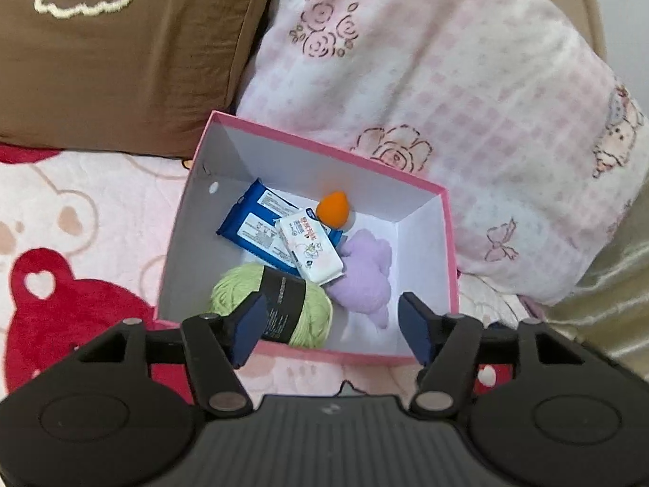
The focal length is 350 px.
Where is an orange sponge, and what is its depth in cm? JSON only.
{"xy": [332, 208], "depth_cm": 41.2}
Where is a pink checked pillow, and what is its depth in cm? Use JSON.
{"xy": [418, 67], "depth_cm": 34.3}
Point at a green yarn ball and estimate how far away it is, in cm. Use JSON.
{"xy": [231, 291], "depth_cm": 29.5}
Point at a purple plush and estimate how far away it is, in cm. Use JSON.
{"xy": [367, 276], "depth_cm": 39.5}
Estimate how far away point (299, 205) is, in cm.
43.8
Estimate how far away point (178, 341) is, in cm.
9.1
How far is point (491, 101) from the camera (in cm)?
35.6
